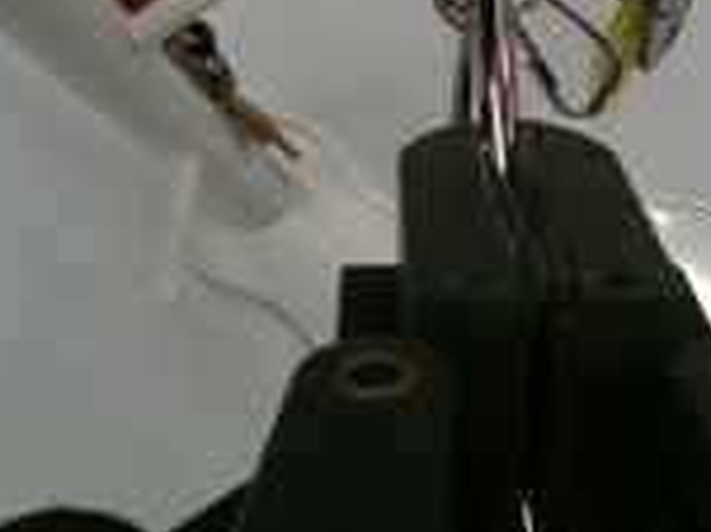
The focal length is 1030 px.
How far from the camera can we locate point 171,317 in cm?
34.3

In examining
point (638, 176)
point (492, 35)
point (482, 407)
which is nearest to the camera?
point (482, 407)

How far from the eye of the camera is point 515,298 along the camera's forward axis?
0.083 meters

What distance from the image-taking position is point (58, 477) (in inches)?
13.40

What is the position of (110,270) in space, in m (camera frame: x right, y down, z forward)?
(-0.082, 0.001, 0.351)

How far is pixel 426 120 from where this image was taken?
0.338 m

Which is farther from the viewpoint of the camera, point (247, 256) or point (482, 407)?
point (247, 256)

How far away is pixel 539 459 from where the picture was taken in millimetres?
87

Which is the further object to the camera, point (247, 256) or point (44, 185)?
point (44, 185)

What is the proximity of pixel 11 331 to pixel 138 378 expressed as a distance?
1.92 inches

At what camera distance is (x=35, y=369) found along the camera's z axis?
0.349 metres

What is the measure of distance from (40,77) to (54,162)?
1.33 inches

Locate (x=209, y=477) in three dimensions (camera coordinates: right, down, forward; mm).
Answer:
(-45, 65, 331)

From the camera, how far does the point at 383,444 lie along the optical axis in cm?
6.8

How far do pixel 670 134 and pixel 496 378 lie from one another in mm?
260

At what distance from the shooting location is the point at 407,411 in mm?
71

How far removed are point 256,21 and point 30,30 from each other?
178 millimetres
